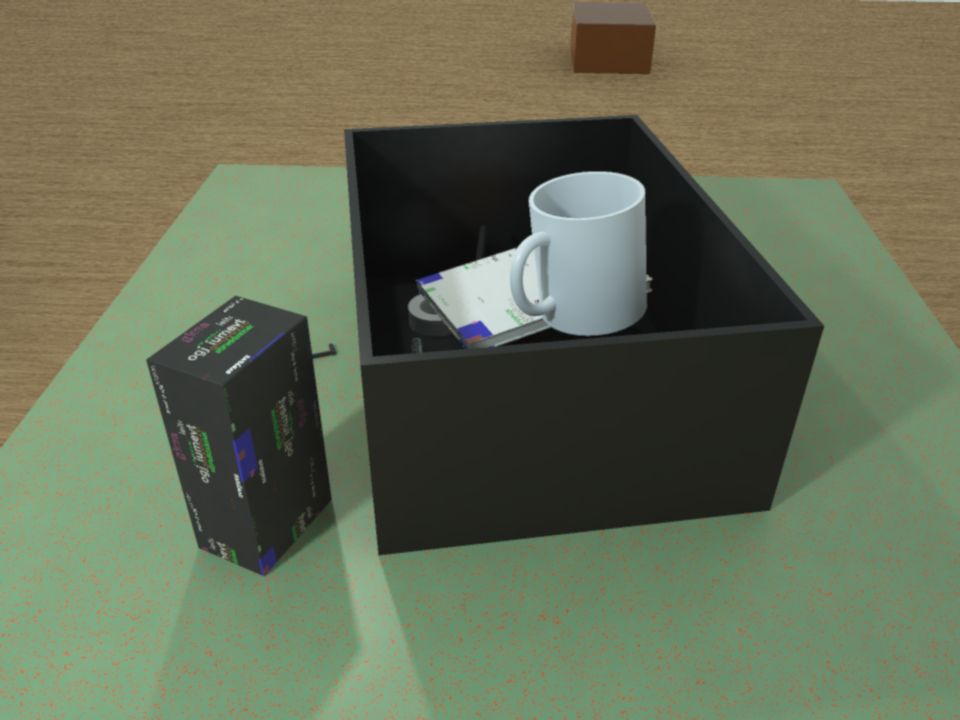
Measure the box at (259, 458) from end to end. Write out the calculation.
True span ≈ 18.3 cm
Edges: (218, 308), (285, 552)
Span in pixels = √((285 − 218)² + (552 − 308)²) = 253 px
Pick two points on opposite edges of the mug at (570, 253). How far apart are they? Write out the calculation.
True span ≈ 10.1 cm
Edges: (515, 253), (645, 253)
Span in pixels = 645 − 515 = 130 px
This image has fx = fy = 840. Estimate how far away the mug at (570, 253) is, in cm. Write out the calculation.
Depth = focal length × true span / span in pixels = 840 × 10.1 / 130 = 65.3 cm
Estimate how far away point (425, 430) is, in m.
0.544
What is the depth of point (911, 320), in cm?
86.5
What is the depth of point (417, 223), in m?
0.890
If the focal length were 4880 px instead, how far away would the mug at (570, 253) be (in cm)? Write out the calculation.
Depth = focal length × true span / span in pixels = 4880 × 10.1 / 130 = 379.1 cm
